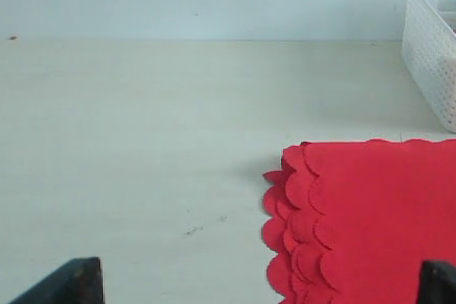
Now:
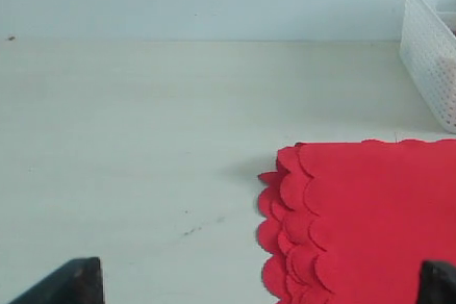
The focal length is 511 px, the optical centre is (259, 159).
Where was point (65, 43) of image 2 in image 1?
[67, 42]
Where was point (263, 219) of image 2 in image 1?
[269, 217]
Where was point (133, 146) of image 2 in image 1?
[136, 145]
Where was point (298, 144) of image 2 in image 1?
[303, 143]
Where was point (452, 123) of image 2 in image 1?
[453, 123]
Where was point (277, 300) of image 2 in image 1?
[282, 298]
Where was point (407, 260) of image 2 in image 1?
[411, 259]
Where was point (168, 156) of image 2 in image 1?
[171, 156]
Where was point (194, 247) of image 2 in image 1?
[198, 246]
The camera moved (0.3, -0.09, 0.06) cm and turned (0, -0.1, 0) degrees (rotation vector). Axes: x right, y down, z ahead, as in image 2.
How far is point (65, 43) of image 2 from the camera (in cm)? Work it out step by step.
Same point in image 1: (67, 42)
Lens distortion: small
Corrected for the turn = (67, 42) rotated by (0, 0.1, 0) degrees = (68, 42)
Disparity in x = 68 - 65 = 3 px, too small to triangulate
Depth ~ 62.9 cm
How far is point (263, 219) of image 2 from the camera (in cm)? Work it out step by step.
Same point in image 1: (269, 217)
Lens distortion: small
Corrected for the turn = (269, 217) rotated by (0, 0.1, 0) degrees = (270, 217)
Disparity in x = 270 - 263 = 7 px, too small to triangulate
Depth ~ 37.9 cm
